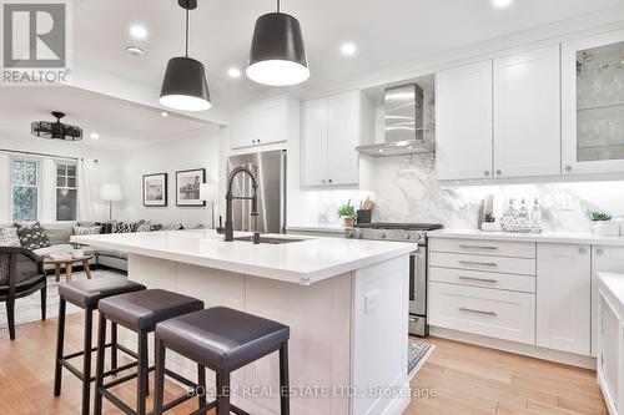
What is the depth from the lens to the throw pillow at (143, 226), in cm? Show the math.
Edges: (136, 226), (153, 226)
Real size across the line of sight ≈ 30.7 cm
Size in pixels = 153 - 136 = 17 px
Focal length ≈ 330 px
Depth = focal length · real size / size in pixels = 330 · 30.7 / 17 = 595.9 cm
